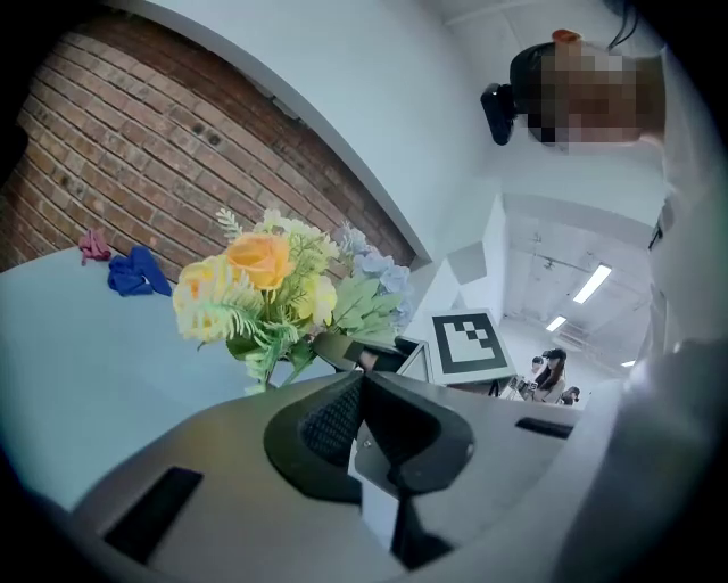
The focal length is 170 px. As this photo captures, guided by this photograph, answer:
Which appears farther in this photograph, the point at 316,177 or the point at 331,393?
the point at 316,177

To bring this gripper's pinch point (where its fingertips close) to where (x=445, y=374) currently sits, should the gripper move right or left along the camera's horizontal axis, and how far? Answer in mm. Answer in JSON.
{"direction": "right", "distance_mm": 50}

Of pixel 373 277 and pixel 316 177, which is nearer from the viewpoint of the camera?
pixel 373 277

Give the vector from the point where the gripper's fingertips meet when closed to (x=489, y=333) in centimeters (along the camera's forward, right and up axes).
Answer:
(1.1, 9.7, 1.7)

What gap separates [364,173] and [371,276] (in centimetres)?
53.6

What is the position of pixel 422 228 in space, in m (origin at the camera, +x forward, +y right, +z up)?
(0.799, 0.299, 0.303)

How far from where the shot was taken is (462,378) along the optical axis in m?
0.101

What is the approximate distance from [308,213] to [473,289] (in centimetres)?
164.5

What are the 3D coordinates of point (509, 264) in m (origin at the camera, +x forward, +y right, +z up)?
(2.779, 2.904, 0.488)

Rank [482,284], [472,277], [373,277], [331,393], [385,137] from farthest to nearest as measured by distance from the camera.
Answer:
1. [482,284]
2. [472,277]
3. [385,137]
4. [373,277]
5. [331,393]

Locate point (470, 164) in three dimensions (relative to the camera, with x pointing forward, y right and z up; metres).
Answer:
(0.940, 0.766, 0.886)

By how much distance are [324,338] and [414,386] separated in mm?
123

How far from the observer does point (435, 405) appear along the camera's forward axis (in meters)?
0.063

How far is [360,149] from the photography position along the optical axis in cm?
48.1

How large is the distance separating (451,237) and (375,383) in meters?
1.036

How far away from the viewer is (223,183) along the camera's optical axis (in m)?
0.388

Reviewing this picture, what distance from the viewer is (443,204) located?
0.857m

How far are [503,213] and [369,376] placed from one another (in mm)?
1512

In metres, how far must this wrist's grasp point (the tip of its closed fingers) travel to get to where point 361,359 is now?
0.045

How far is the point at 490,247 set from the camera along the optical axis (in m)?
0.938

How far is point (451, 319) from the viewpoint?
138mm

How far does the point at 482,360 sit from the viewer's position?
0.106 metres

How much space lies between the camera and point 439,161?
0.740m

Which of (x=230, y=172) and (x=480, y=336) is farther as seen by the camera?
(x=230, y=172)

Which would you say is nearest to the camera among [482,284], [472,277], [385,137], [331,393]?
[331,393]

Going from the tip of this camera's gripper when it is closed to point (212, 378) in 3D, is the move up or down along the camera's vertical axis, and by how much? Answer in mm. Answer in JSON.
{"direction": "down", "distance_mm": 111}

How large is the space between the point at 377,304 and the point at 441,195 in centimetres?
91.6
